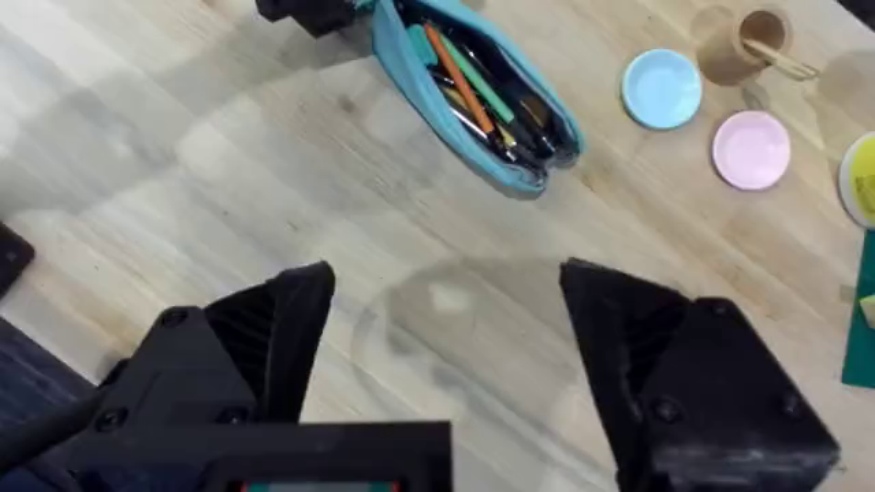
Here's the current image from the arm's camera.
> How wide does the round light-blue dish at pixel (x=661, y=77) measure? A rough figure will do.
8 cm
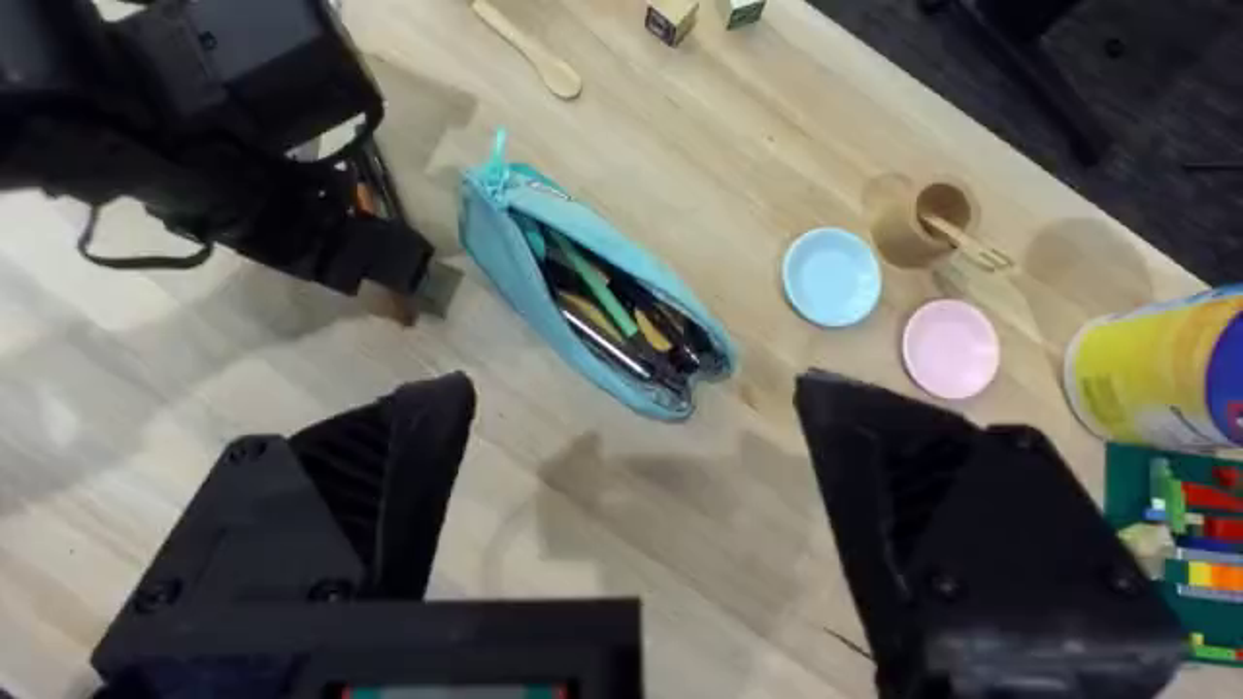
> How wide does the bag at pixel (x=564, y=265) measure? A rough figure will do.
9 cm
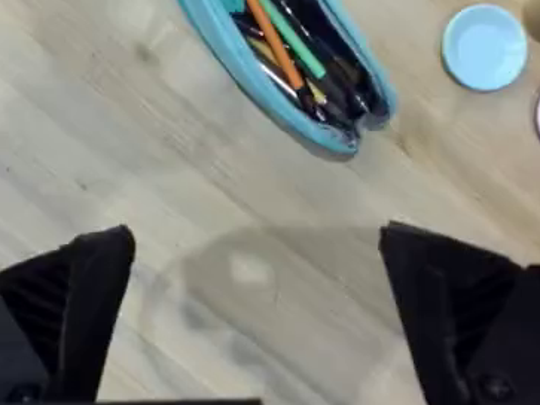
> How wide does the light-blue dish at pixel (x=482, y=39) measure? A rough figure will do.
8 cm
